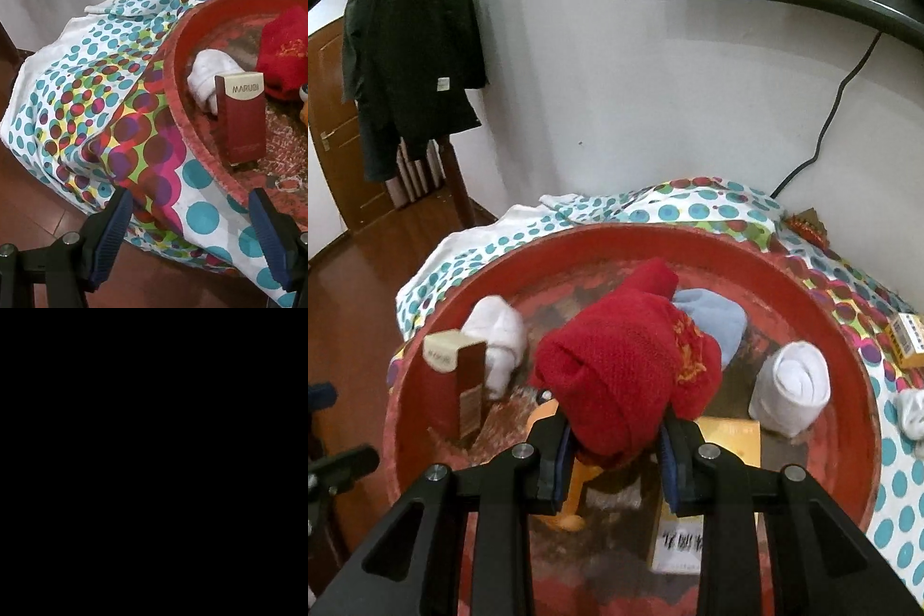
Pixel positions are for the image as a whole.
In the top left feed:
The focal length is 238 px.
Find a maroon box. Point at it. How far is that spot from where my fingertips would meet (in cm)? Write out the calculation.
Where the fingertips would meet: at (189, 189), depth: about 13.1 cm
Maroon box: at (242, 120), depth: about 15.5 cm
Ahead = object depth - fingertip depth = 15.5 - 13.1 = 2.4 cm
Right of the fingertips: about 3.5 cm
Down from the fingertips: about -4.0 cm
Straight-line distance = sqrt(ahead^2 + right^2 + down^2) = sqrt(2.4^2 + 3.5^2 + (-4.0)^2) = 5.8 cm
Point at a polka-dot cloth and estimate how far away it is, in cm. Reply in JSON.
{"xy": [70, 108], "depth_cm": 34.2}
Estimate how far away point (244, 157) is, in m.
0.163
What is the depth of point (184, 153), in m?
0.190
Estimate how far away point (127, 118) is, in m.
0.209
